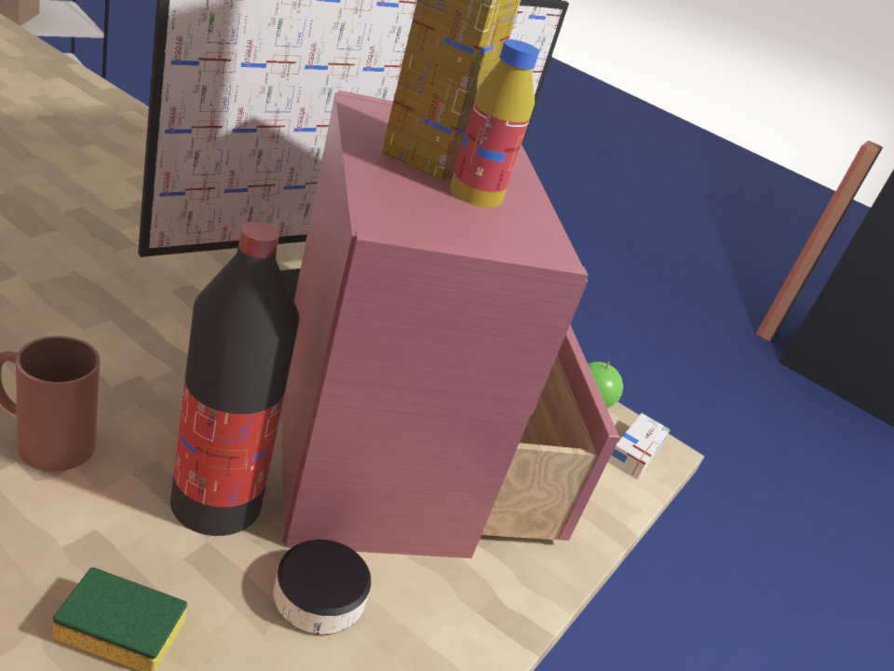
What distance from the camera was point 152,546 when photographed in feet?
2.670

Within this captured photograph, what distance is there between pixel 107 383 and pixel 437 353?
434 mm

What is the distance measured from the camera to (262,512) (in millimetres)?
881

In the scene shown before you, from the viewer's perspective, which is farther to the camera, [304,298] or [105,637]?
[304,298]

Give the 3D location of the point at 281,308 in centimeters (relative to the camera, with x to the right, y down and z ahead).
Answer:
(-13.6, -2.3, 72.8)

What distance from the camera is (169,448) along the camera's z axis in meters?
0.918

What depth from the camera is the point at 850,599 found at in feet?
7.200

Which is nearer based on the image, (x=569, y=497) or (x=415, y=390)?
(x=415, y=390)

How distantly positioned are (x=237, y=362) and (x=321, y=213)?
0.212 meters

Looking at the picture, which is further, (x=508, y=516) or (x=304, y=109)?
(x=304, y=109)

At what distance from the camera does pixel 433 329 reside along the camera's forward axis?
72.3cm

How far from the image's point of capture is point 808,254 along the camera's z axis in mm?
2997

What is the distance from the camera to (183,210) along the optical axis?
3.209 feet

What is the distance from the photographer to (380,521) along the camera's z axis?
85.0 centimetres

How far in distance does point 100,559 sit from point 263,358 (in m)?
0.246

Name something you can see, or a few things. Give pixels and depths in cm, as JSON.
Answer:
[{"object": "mug", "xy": [54, 406], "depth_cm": 80.9}, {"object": "sponge", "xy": [119, 620], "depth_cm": 71.5}]

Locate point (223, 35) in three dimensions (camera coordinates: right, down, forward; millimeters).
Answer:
(-222, -299, 883)

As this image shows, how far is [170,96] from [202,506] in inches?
16.05
